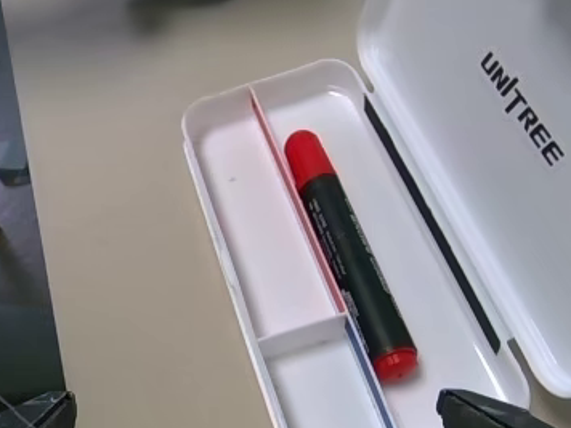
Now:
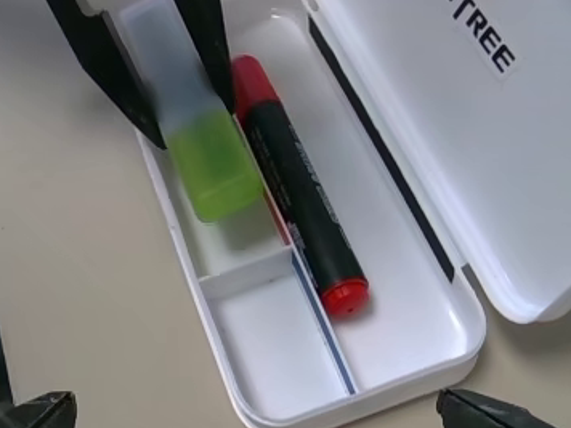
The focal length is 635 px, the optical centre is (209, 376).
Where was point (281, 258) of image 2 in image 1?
[335, 324]
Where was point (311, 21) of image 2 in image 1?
[367, 101]
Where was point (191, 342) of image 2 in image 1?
[246, 398]
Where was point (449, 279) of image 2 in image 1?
[495, 351]
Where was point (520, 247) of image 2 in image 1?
[565, 327]
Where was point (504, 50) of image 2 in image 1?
[553, 146]
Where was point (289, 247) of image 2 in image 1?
[343, 314]
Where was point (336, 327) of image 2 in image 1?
[386, 392]
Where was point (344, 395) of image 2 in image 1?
out of view
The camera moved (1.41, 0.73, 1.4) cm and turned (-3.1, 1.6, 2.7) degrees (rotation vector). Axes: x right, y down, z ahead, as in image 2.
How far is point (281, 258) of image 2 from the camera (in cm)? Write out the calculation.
Match in image 1: (335, 324)
Lens distortion: small
With the camera's turn undone = (335, 324) rotated by (3.1, -1.6, -2.7) degrees = (314, 284)
Parallax in x = 314 - 281 = 33 px
Pixels from centre = 314 - 209 = 105 px
Depth = (focal length * move right - pixels from centre * move ahead) / parallax = (635 * 1.41 - 105 * 1.4) / 33 = (895.35 - 147) / 33 = 748.35 / 33 = 22.7 cm
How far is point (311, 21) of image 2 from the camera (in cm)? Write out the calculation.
Match in image 1: (367, 101)
Lens distortion: small
With the camera's turn undone = (367, 101) rotated by (3.1, -1.6, -2.7) degrees = (338, 54)
Parallax in y = 54 - 21 = 33 px
Pixels from centre = 54 - 376 = -322 px
Depth = (focal length * move down - pixels from centre * move ahead) / parallax = (635 * 0.73 - (-322) * 1.4) / 33 = (463.55 - (-450.8)) / 33 = 914.35 / 33 = 27.7 cm
